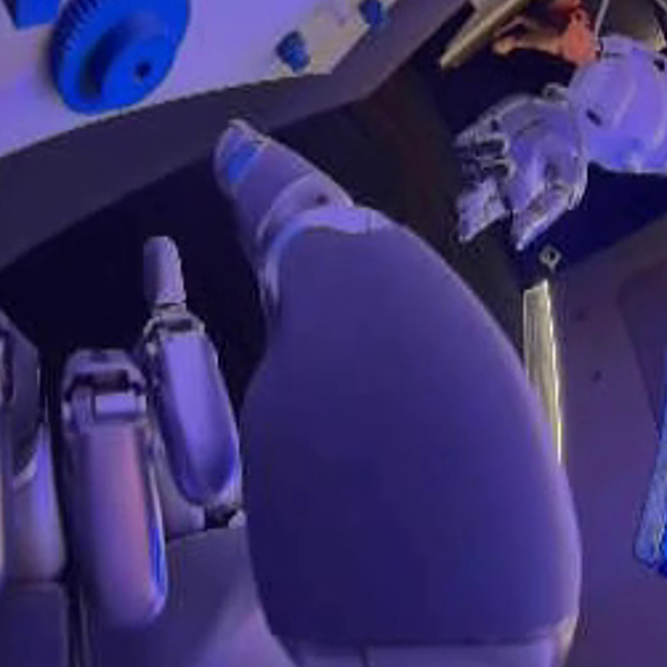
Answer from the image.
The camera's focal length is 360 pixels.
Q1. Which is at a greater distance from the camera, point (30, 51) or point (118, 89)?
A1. point (118, 89)

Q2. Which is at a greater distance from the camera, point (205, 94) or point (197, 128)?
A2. point (197, 128)

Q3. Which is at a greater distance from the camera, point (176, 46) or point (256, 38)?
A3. point (256, 38)

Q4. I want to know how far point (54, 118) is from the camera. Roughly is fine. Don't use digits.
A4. four inches

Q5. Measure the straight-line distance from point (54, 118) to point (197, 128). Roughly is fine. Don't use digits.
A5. six inches

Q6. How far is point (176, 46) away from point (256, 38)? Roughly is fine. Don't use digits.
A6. four inches

